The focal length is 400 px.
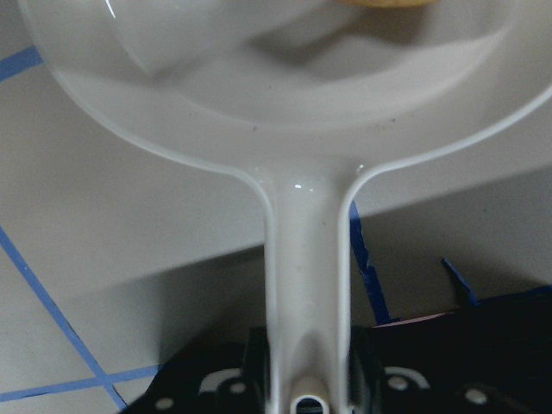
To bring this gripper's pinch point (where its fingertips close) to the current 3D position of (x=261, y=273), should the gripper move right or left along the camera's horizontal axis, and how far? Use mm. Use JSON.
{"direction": "left", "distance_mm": 23}

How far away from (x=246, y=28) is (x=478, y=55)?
0.108 metres

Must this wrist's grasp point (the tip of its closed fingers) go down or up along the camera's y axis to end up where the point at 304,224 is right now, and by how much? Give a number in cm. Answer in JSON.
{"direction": "up", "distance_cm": 5.2}

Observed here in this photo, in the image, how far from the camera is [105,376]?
0.331 meters

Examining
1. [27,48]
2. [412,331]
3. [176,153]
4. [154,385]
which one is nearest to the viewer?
[176,153]

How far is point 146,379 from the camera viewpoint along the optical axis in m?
0.327

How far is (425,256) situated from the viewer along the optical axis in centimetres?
25.1

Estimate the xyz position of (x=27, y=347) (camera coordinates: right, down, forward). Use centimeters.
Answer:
(-20.4, 11.4, 32.6)

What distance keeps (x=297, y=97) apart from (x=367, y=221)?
0.300ft

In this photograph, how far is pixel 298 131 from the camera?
0.194 meters

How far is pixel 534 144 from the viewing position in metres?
0.215

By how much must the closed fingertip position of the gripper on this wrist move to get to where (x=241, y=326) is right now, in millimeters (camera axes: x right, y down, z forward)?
(-38, 28, 131)

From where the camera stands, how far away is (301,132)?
193 millimetres

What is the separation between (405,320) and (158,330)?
0.592 ft

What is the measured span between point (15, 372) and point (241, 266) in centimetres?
23.7

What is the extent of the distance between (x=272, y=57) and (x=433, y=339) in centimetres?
18.8

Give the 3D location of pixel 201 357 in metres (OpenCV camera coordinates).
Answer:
(-0.058, 0.114, 0.307)

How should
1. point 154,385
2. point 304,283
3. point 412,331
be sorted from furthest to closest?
point 154,385, point 412,331, point 304,283

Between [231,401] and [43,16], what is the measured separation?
0.519ft

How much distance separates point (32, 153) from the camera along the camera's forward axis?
250 millimetres

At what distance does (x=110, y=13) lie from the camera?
0.601 ft

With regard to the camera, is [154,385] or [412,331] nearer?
[412,331]

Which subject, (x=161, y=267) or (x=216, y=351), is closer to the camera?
(x=161, y=267)

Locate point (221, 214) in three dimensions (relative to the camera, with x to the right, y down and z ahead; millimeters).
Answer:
(-35, 4, 254)

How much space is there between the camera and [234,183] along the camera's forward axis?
0.243 metres

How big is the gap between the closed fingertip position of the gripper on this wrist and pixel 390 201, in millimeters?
113

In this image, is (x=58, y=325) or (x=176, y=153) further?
(x=58, y=325)
